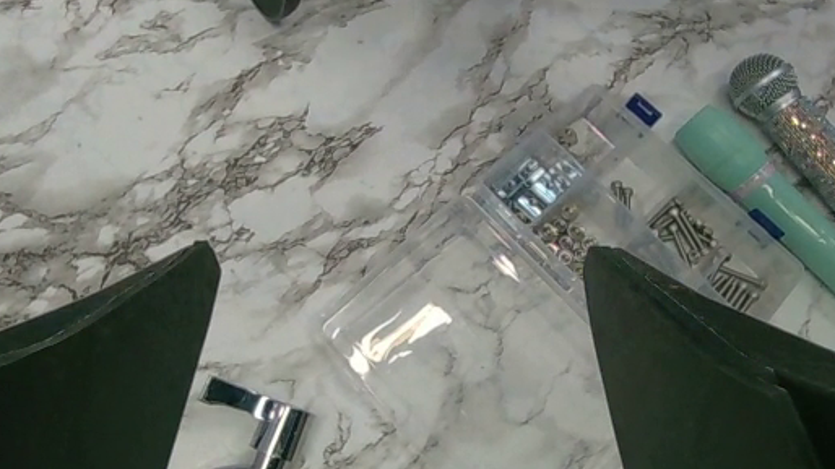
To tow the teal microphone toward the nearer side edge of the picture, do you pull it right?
yes
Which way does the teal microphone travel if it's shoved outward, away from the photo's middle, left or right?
right
